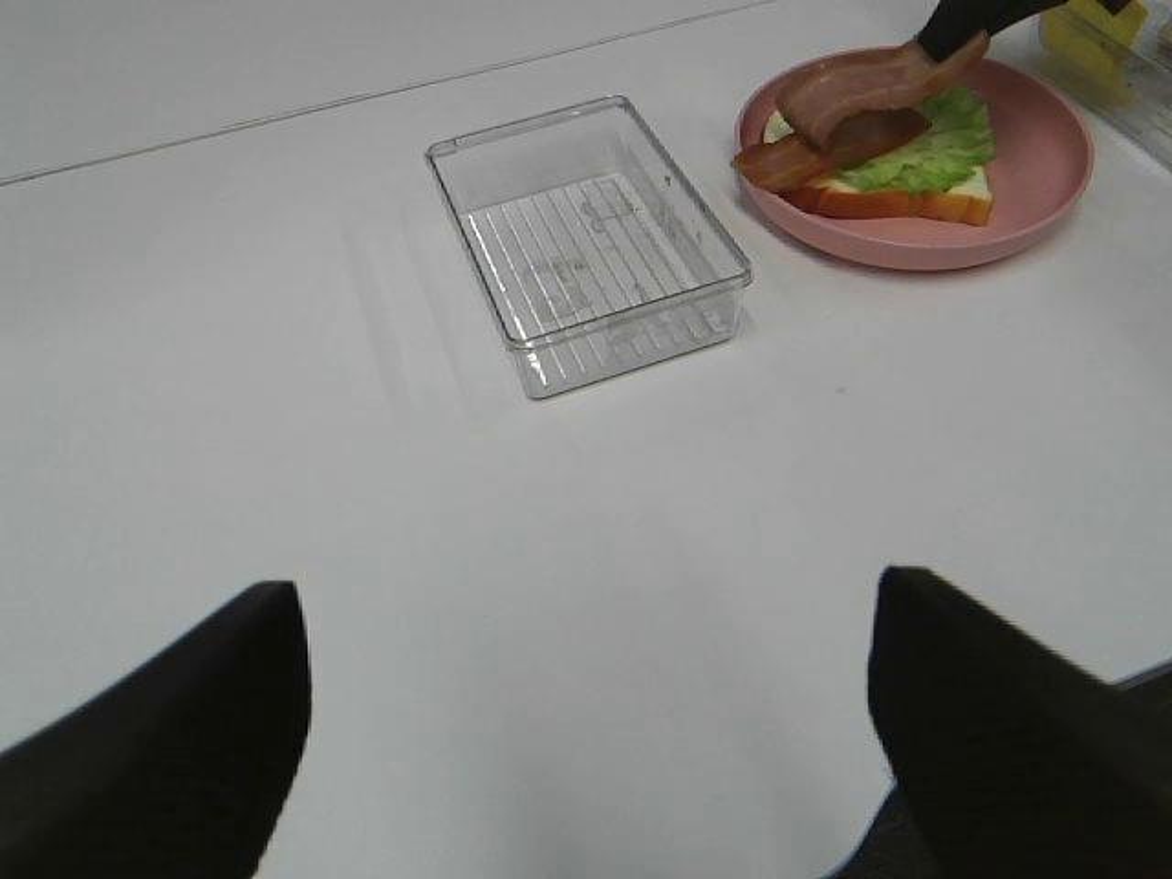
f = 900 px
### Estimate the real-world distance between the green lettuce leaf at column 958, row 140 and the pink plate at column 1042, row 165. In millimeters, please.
Roughly 54 millimetres.

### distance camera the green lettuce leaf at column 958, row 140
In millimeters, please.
Roughly 554 millimetres.

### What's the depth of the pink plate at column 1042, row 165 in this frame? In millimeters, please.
Roughly 556 millimetres.

